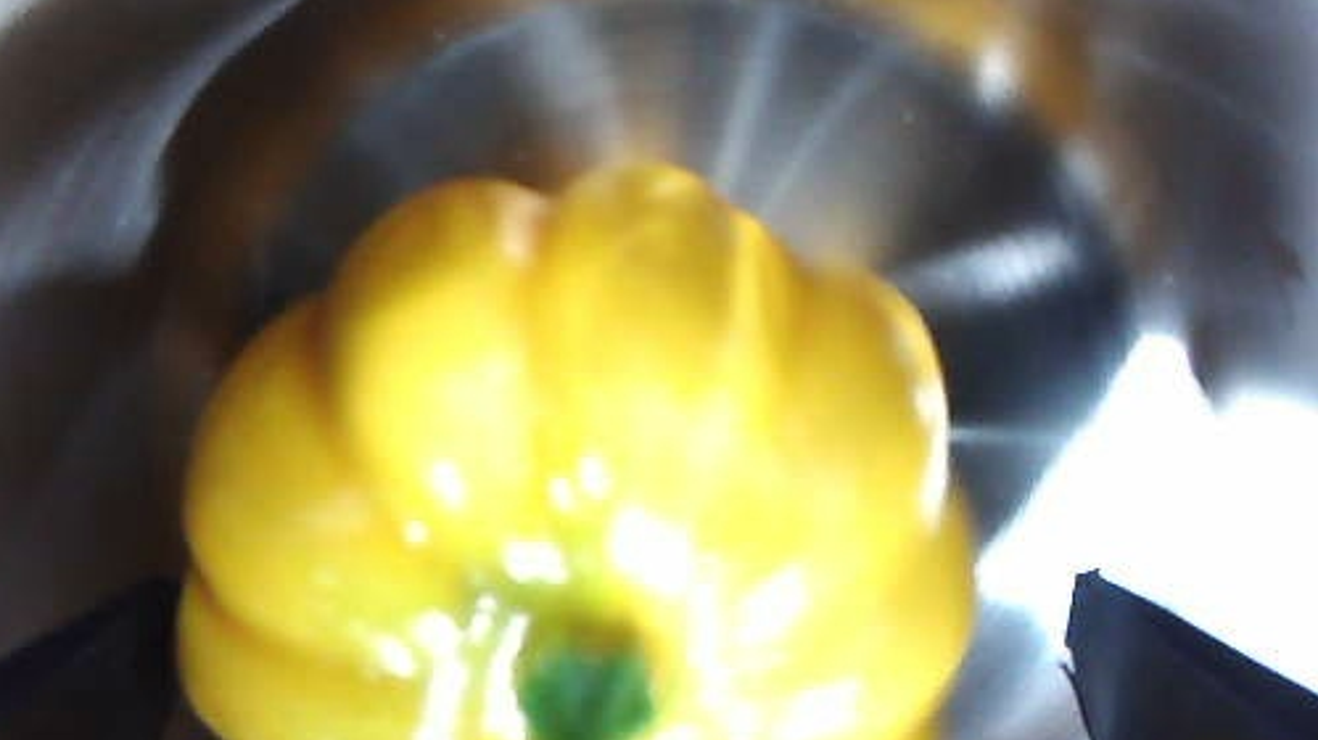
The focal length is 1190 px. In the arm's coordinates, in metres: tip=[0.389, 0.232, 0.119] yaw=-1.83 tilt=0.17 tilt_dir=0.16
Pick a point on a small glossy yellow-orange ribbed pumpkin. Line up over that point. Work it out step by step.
Small glossy yellow-orange ribbed pumpkin: at (577, 569)
Going straight down, the gripper lands at: (633, 613)
Offset right in the picture ≈ -0.003 m
Offset up in the picture ≈ 0.016 m
Picture right, in the arm's axes = (cos(yaw), sin(yaw)) = (cos(-1.83), sin(-1.83)) = (-0.256, -0.967)
Picture up, in the arm's axes = (-sin(yaw), cos(yaw)) = (0.967, -0.256)
Move = offset right * picture right + offset up * picture up = -0.003 * (-0.256, -0.967) + 0.016 * (0.967, -0.256) = (0.016, -0.001) m
Goal = tip + move = (0.389, 0.232) + (0.016, -0.001) = (0.405, 0.231) m
Distance to move = sqrt(0.016^2 + (-0.001)^2) = 0.016 m
Already lined up (within 0.02 m)? 0.016 < 0.02, so yes
